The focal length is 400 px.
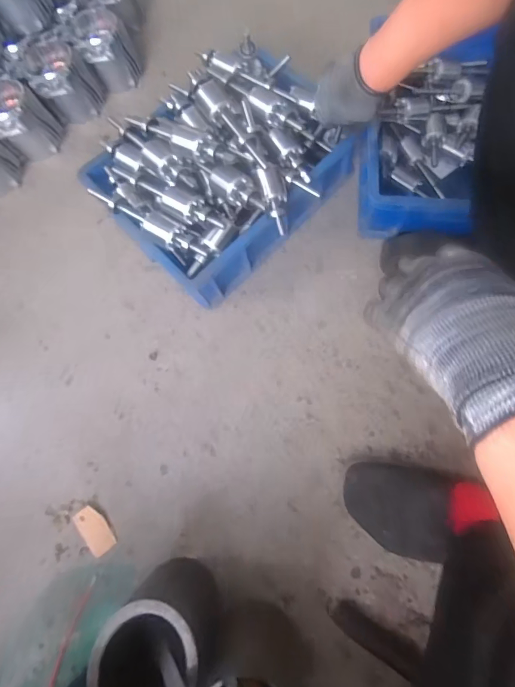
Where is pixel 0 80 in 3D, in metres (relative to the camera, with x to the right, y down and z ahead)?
(-0.492, -0.506, 0.683)

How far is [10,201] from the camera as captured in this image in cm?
78.0

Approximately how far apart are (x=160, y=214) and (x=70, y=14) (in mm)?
559

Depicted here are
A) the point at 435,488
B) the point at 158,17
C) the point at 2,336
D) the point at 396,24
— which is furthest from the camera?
the point at 158,17

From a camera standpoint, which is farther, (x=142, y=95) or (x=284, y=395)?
(x=142, y=95)

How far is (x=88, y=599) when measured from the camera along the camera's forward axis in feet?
2.197

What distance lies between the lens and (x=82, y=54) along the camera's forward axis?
2.262 ft

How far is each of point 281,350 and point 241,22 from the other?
84.1cm

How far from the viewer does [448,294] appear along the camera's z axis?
0.252 metres

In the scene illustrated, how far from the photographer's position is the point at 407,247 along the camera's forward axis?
664mm

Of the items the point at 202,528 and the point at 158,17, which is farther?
the point at 158,17

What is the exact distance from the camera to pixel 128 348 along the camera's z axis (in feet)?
2.364

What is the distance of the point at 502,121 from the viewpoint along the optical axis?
314 mm

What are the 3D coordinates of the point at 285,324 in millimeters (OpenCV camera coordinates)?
(50, -46, 703)

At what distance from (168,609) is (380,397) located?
380 mm

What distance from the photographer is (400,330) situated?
0.272 metres

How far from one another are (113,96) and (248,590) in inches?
36.57

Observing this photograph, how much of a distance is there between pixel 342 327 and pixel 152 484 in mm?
380

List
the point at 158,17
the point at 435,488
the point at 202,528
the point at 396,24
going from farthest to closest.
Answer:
the point at 158,17 > the point at 202,528 > the point at 435,488 > the point at 396,24

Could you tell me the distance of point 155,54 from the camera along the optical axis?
822 millimetres

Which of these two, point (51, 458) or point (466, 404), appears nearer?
point (466, 404)

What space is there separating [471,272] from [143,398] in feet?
1.872

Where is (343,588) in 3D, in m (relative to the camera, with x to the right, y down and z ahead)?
(0.119, 0.310, 0.644)
